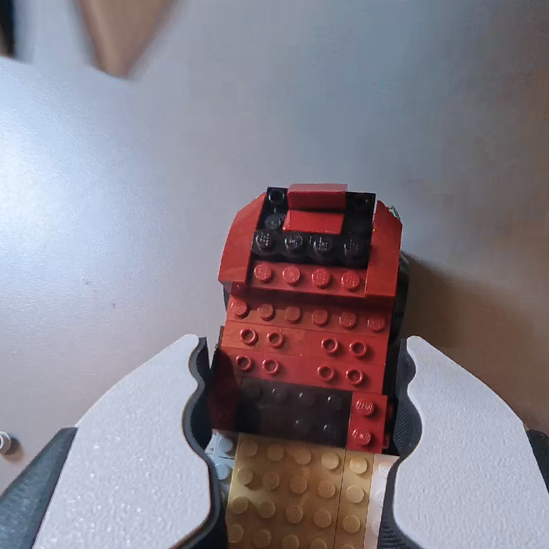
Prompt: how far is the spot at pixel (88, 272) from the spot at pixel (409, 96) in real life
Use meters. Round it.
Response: They're about 0.14 m apart.

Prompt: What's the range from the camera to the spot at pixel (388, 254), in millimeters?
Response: Roughly 124 mm from the viewpoint.

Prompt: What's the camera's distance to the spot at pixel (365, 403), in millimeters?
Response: I'd estimate 117 mm.

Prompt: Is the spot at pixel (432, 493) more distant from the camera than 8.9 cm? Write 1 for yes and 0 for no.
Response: 0

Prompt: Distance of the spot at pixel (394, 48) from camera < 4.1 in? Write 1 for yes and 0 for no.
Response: 0

